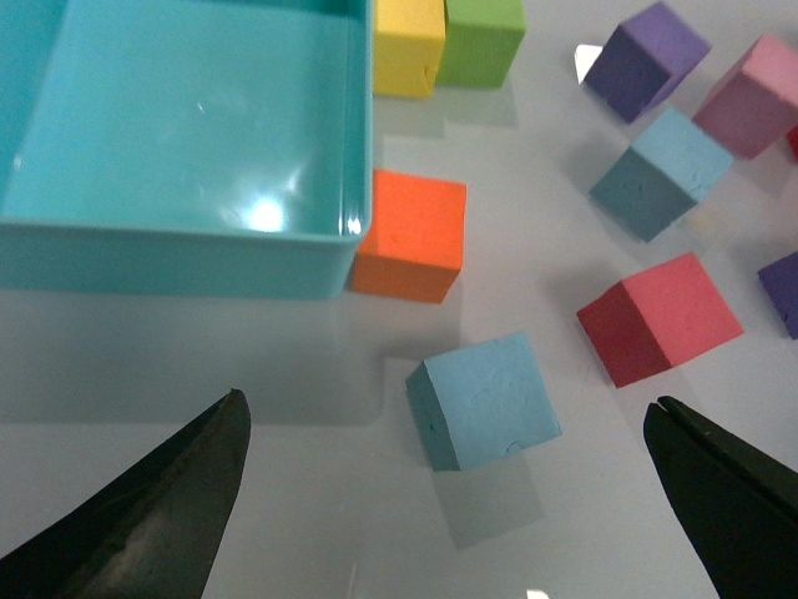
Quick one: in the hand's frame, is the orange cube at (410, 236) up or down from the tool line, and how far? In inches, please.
1.6 in down
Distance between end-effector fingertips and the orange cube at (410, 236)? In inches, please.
About 7.7 in
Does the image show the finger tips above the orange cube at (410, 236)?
No
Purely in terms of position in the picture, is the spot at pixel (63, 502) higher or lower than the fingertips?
Lower
